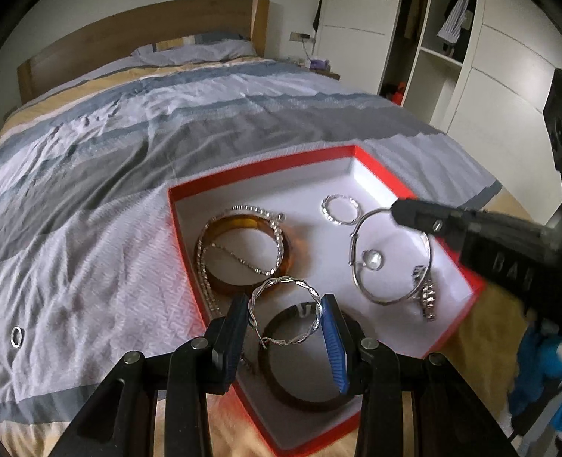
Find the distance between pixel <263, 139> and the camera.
30.5 cm
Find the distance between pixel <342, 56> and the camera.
134.2 cm
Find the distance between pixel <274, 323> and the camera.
14.4 cm
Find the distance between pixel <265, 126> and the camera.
33.8 cm
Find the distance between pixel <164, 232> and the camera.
18.7 cm
